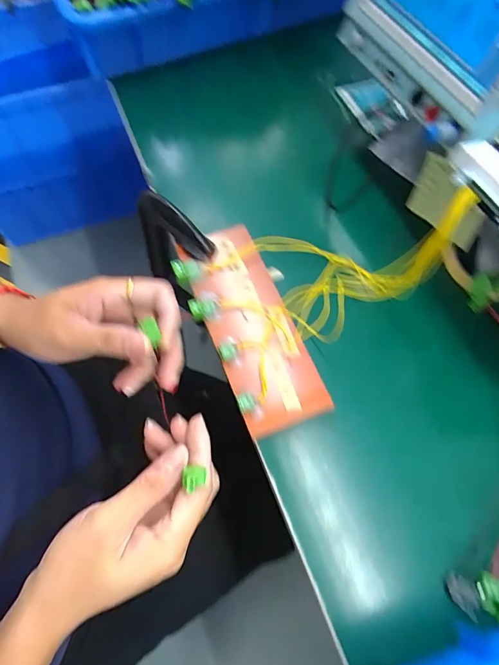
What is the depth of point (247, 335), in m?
0.338
